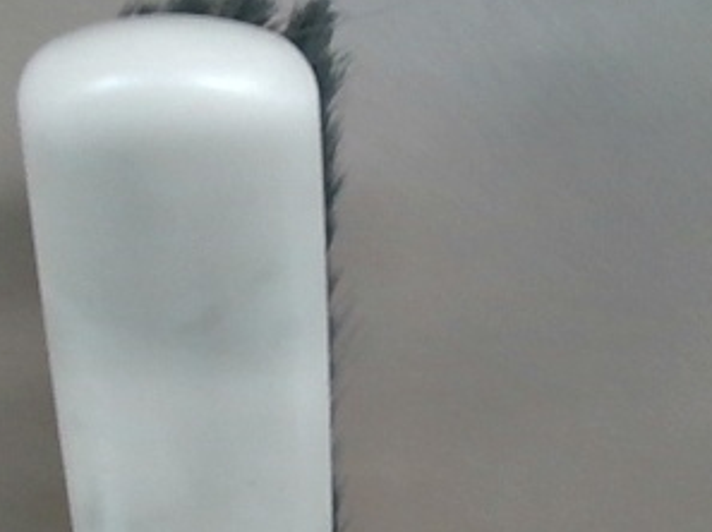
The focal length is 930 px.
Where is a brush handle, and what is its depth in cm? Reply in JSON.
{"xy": [169, 123], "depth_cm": 12.5}
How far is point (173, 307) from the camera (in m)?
0.130
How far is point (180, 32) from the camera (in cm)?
12.8
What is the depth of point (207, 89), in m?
0.125
